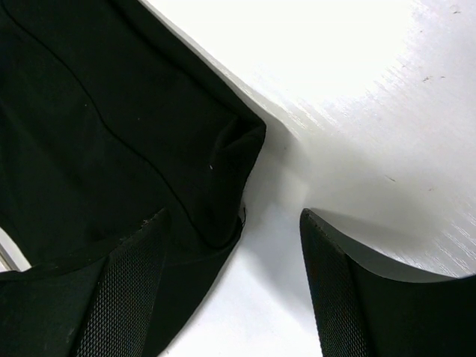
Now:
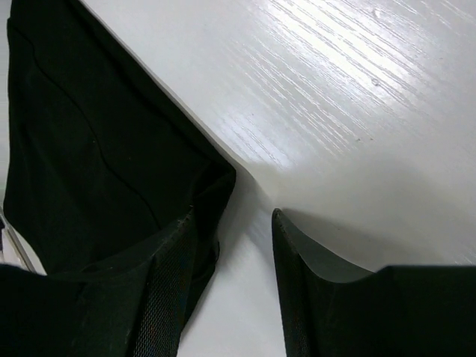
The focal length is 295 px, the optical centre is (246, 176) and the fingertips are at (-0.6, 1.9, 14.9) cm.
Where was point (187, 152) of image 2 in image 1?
[209, 107]
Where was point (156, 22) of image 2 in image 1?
out of view
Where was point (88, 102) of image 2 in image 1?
[79, 56]
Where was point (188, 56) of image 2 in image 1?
out of view
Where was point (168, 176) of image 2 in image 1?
[185, 136]
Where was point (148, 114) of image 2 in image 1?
[159, 65]
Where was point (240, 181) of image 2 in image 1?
[273, 136]
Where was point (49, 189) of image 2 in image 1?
[28, 165]
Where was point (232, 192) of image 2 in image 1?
[262, 149]
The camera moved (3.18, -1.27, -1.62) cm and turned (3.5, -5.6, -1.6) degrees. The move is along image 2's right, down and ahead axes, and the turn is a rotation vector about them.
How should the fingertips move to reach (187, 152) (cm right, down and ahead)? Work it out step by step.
Same point in image 1: (209, 107)
Lens distortion: small
Corrected for the turn = (209, 107) rotated by (-3.5, 5.6, 1.6) degrees = (240, 126)
Shift in x = 240 - 187 = 53 px
Pixels from centre = 240 - 246 = -6 px
Depth = (focal length * move right - pixels from centre * move ahead) / shift = (295 * 3.18 - (-6) * (-1.62)) / 53 = (938.1 - 9.72) / 53 = 928.38 / 53 = 17.5 cm
Right of the camera = (x - centre x) * depth / focal length = (187 - 246) * 17.5 / 295 = -3.5 cm
Down from the camera = (y - centre y) * depth / focal length = (152 - 176) * 17.5 / 295 = -1.4 cm
From the fingertips = (right, down, depth) - fingertips = (-3.5, -1.4, 17.5) - (-0.6, 1.9, 14.9) = (-2.9, -3.3, 2.6) cm
Between the fingers? no
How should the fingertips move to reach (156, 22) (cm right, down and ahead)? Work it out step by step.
Same point in image 1: out of view, so can't triangulate
Estimated depth: about 16.9 cm
Right of the camera: about -5.2 cm
Down from the camera: about -9.0 cm
From the fingertips = (right, down, depth) - fingertips = (-5.2, -9.0, 16.9) - (-0.6, 1.9, 14.9) = (-4.6, -10.9, 2.0) cm
Between the fingers? no
